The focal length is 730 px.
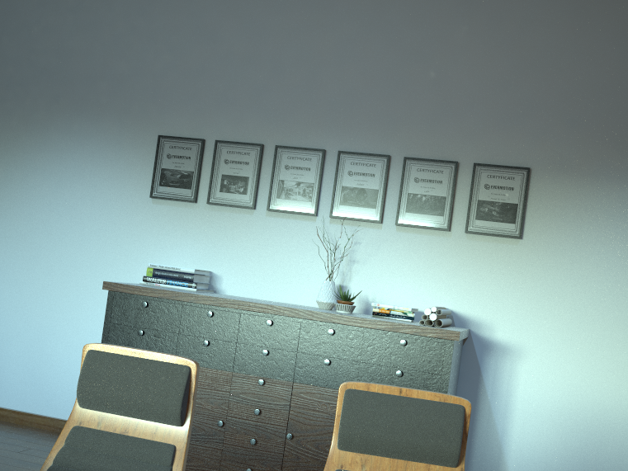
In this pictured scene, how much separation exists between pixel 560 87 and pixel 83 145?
3.62 meters

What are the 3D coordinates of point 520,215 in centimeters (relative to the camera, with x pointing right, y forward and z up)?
(139, 489, 13)

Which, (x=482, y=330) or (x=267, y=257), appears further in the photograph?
(x=267, y=257)

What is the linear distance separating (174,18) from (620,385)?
421 centimetres

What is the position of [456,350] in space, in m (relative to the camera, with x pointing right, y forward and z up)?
(0.88, 4.46, -0.71)

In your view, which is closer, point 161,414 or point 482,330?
point 161,414

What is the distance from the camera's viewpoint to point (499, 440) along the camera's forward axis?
4.79m

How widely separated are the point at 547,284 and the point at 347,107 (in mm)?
1892

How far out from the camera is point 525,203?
488 centimetres

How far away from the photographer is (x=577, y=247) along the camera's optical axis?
4.78 m

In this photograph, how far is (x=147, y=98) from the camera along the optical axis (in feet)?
19.0

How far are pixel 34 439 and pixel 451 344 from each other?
3.20 m

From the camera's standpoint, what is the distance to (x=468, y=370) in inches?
193

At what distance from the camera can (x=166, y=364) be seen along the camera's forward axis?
7.33ft

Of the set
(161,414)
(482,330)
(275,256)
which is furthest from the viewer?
(275,256)

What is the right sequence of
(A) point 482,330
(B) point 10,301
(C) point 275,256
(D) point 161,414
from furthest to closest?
(B) point 10,301 → (C) point 275,256 → (A) point 482,330 → (D) point 161,414

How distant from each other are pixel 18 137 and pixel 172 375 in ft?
14.8

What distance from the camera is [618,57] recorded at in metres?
4.84

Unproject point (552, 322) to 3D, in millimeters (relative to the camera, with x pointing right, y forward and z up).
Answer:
(1588, 4776, -576)

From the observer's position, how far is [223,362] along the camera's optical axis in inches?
182

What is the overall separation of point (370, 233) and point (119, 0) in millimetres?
2761

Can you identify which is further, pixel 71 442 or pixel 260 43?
pixel 260 43

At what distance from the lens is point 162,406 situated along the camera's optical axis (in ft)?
7.19
